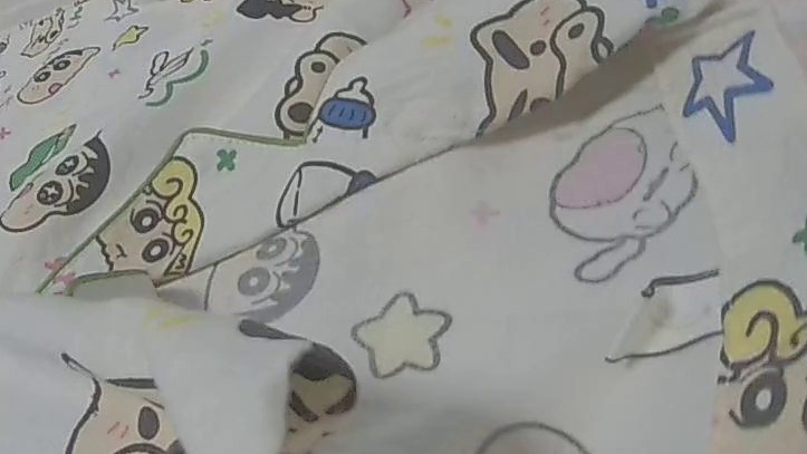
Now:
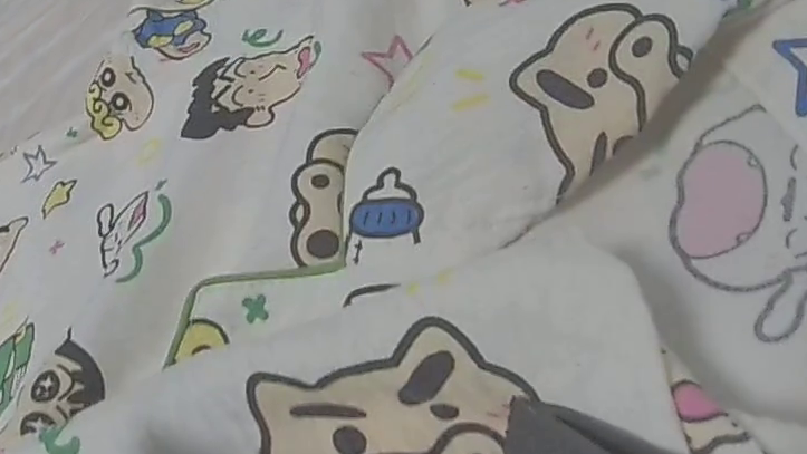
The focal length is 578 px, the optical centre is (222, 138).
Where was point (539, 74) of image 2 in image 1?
[495, 33]
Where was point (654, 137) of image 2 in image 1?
[577, 111]
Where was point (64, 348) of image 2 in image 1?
[91, 142]
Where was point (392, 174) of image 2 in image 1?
[361, 82]
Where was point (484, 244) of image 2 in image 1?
[412, 153]
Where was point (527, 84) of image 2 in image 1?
[483, 38]
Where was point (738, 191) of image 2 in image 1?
[619, 167]
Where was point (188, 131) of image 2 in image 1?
[243, 8]
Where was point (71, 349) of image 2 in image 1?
[96, 143]
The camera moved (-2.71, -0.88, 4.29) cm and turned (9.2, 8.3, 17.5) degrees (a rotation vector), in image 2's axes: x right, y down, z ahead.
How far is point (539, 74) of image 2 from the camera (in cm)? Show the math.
In image 1: (495, 33)
Lens distortion: too large to triangulate
Depth: about 12.5 cm
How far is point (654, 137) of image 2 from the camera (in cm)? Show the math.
In image 1: (577, 111)
Lens distortion: too large to triangulate
Depth: about 11.4 cm
